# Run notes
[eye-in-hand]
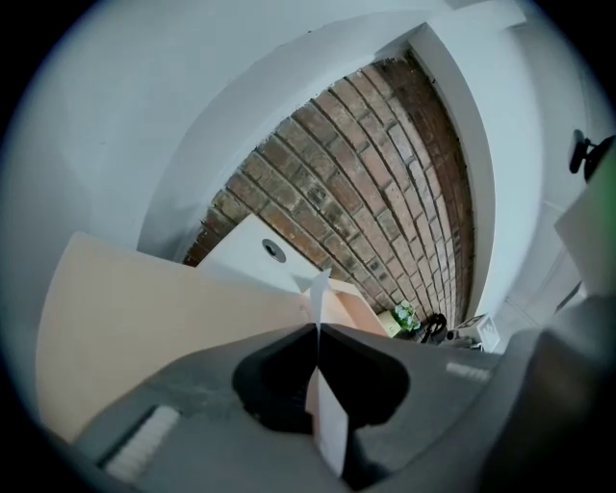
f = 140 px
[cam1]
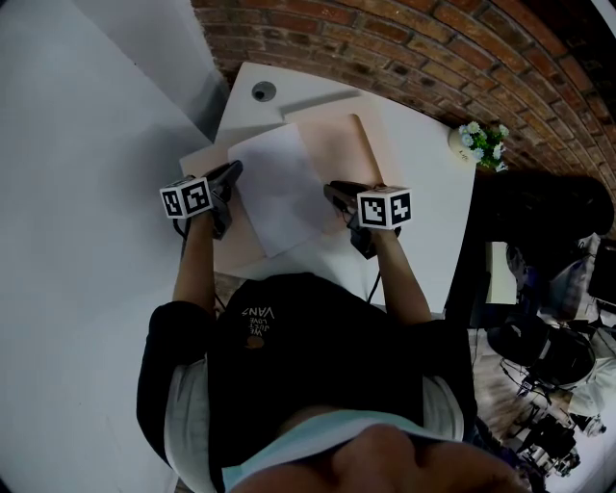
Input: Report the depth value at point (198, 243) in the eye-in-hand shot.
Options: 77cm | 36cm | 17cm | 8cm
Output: 36cm
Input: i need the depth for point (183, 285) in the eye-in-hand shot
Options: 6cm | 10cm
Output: 10cm
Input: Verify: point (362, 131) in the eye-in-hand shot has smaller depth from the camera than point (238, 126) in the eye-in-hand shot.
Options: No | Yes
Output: No
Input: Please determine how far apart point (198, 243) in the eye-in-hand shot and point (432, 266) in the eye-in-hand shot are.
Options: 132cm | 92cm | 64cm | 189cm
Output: 92cm
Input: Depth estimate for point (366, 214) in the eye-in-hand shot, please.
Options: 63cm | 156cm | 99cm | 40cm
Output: 40cm
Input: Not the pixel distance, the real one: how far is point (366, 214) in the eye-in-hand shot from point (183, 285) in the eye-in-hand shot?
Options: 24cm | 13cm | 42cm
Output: 42cm
